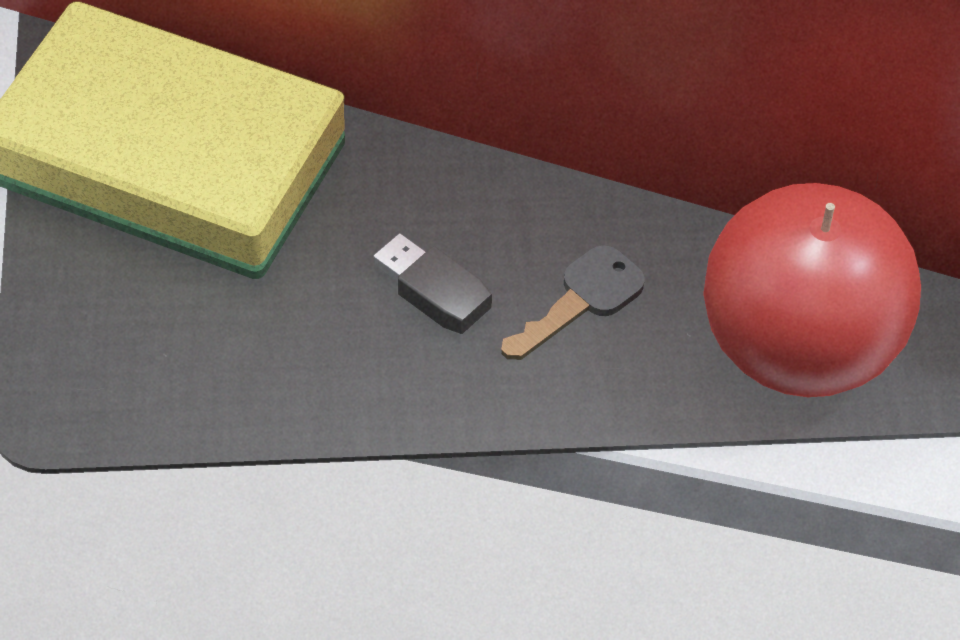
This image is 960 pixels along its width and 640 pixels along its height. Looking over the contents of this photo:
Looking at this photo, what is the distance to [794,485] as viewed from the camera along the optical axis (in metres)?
0.709

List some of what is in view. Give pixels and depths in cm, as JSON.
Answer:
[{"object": "plug", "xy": [435, 284], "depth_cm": 73.4}]

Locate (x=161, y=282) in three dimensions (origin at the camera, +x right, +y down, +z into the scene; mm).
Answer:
(-98, -12, 744)

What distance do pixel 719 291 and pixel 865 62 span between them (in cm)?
7.7

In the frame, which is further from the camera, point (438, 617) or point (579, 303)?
point (438, 617)

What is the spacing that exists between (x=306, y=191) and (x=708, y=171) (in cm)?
12.5

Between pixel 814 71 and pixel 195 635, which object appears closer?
pixel 814 71

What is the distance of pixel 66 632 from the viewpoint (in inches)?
64.29

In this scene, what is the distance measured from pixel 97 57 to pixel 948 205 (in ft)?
0.880

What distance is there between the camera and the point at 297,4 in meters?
0.757

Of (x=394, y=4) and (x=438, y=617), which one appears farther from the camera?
(x=438, y=617)

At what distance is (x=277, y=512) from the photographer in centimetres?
169.2

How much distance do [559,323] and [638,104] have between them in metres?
0.071

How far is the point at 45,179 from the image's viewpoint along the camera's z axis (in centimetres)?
74.9

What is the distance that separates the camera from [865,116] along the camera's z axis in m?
0.710

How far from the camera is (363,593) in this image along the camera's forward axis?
1.656 metres

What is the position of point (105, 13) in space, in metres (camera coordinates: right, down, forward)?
(-0.120, -0.098, 0.776)

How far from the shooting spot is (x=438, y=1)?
2.408 ft
